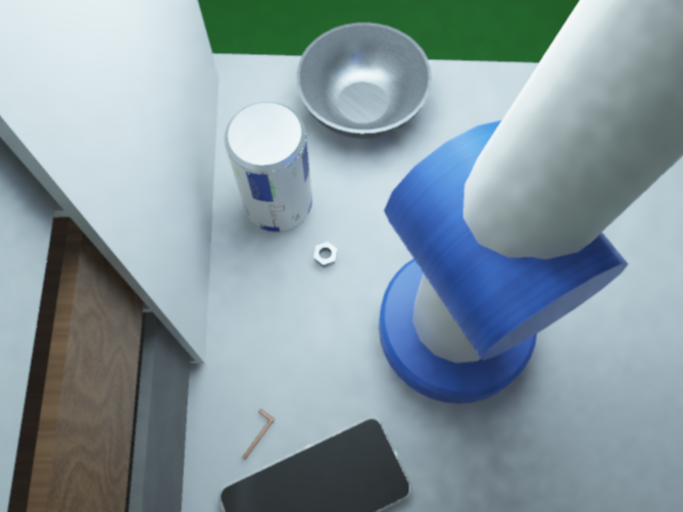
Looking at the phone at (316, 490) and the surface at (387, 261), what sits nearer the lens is the phone at (316, 490).
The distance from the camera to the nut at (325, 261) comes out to 603 mm.
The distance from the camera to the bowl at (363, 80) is 688 mm.
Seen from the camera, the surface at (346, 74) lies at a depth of 688 mm.
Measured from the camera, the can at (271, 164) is 515 mm away.
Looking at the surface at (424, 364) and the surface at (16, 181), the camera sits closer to the surface at (16, 181).
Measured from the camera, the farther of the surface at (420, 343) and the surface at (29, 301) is the surface at (420, 343).
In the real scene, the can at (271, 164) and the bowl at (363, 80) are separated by 220 mm, point to point.
